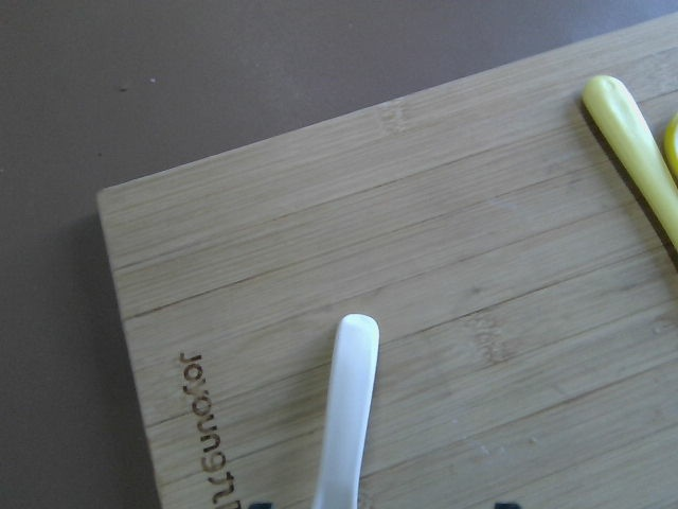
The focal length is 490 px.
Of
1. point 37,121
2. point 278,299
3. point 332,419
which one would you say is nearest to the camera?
point 332,419

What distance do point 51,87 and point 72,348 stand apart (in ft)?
0.463

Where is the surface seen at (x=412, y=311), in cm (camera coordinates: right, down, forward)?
(3.0, 2.5, 20.6)

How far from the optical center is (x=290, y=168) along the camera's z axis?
22.6 cm

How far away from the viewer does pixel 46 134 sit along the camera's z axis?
0.822ft

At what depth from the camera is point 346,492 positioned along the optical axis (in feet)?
0.591

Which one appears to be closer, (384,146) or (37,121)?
(384,146)

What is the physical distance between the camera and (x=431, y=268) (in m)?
0.211

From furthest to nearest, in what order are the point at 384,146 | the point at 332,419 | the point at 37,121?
the point at 37,121 → the point at 384,146 → the point at 332,419

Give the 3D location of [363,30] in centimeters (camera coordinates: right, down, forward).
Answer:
(1.3, -12.2, 26.9)

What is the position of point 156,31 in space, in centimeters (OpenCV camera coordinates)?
(-10.2, -12.2, 27.0)

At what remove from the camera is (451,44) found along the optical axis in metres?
0.266

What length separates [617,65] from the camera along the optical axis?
24.0cm

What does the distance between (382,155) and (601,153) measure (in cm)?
10.1

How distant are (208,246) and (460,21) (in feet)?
0.605

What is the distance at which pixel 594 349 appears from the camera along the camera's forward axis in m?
0.201

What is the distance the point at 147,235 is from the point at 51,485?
4.31 inches

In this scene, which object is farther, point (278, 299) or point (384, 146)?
point (384, 146)

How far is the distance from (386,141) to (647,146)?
116 millimetres

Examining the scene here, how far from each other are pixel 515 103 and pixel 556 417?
0.143m

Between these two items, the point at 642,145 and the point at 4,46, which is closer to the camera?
the point at 642,145

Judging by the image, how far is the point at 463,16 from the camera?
0.271 m

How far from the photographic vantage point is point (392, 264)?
0.695 feet
